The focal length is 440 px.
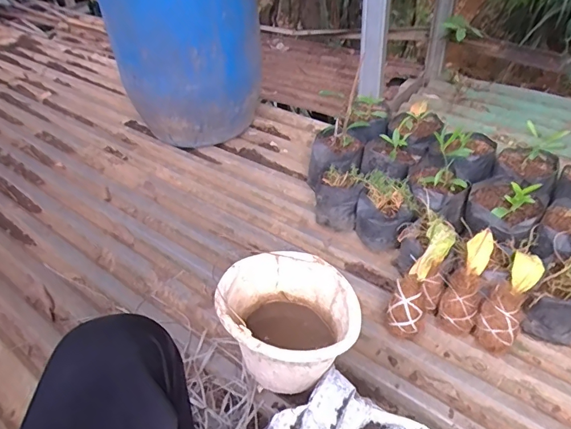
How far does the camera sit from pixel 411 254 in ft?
2.94

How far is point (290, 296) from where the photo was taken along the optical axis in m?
0.87

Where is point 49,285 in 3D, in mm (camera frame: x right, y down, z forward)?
(-534, 161, 1004)

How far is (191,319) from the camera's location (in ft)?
3.06

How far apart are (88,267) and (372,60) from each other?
0.96 m

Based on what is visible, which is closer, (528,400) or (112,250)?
(528,400)

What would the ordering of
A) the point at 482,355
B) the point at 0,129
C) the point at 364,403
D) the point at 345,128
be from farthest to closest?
the point at 0,129 → the point at 345,128 → the point at 482,355 → the point at 364,403

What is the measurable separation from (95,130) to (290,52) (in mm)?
957

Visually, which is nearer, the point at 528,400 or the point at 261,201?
the point at 528,400

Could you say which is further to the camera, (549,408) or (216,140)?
(216,140)

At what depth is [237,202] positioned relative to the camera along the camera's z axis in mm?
1230

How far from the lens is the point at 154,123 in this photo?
1456mm

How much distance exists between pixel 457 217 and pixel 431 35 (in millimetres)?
987

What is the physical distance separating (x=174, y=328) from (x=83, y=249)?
0.38m

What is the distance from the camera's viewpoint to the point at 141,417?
0.38 meters

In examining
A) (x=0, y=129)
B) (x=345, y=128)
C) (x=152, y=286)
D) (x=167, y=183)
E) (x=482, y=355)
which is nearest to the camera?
(x=482, y=355)

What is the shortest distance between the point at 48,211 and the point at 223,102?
23.26 inches

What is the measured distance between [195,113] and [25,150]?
0.58m

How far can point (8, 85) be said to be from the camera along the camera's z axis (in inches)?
71.35

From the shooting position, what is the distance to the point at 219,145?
144.6cm

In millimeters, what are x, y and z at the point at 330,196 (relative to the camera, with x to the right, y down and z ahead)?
(109, -44, 1080)

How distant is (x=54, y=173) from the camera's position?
1346 mm

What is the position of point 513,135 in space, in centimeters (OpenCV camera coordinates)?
(70.6, -24.5, 137.2)
